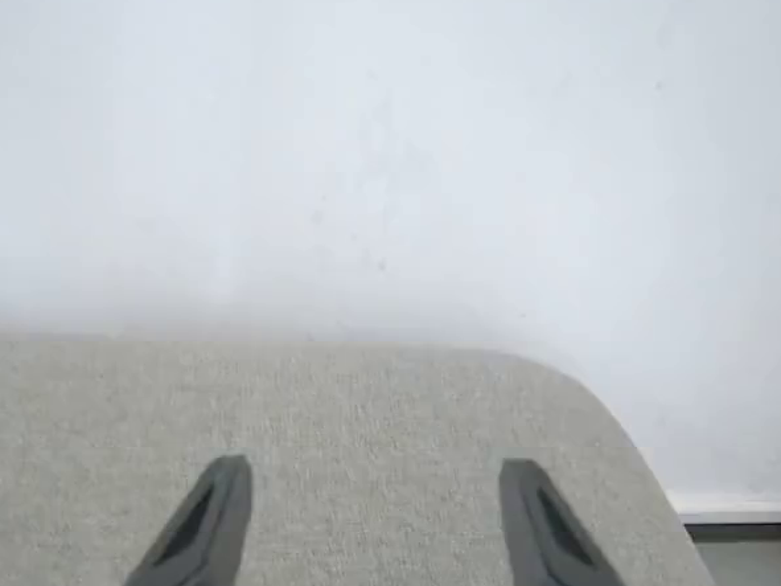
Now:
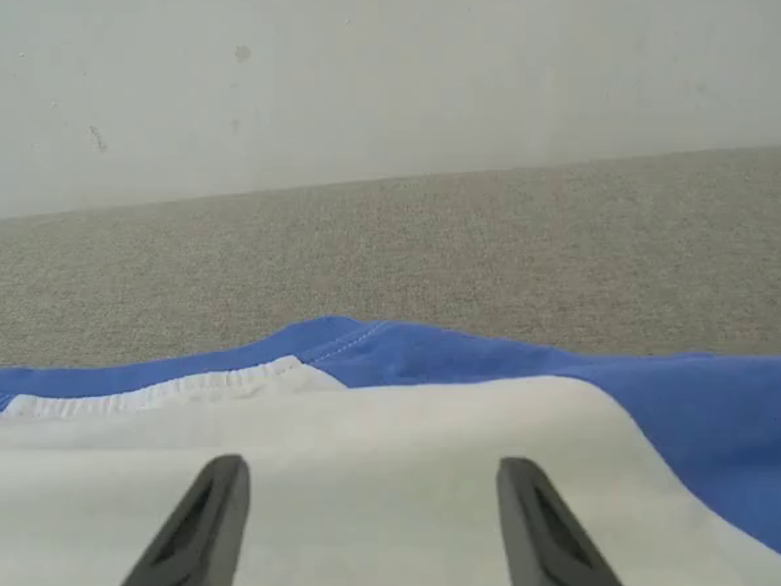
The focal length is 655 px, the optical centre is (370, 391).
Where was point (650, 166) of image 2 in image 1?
[279, 395]
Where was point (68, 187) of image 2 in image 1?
out of view
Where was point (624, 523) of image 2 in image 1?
out of view
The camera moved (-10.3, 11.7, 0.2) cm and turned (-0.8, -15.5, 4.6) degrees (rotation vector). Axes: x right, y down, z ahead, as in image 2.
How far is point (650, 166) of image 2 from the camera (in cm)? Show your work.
In image 1: (279, 395)
Lens distortion: small
With the camera's turn undone = (279, 395) rotated by (0.8, 15.5, -4.6) degrees = (457, 386)
Parallax in y = 386 - 166 = 220 px
Pixels from centre = 386 - 391 = -5 px
Depth = (focal length × move down - pixels from centre × move ahead) / parallax = (655 × 11.7 - (-5) × 0.2) / 220 = (7663.5 - (-1)) / 220 = 7664.5 / 220 = 34.8 cm
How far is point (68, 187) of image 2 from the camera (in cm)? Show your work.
In image 1: out of view, so can't triangulate
Depth ≈ 50.9 cm
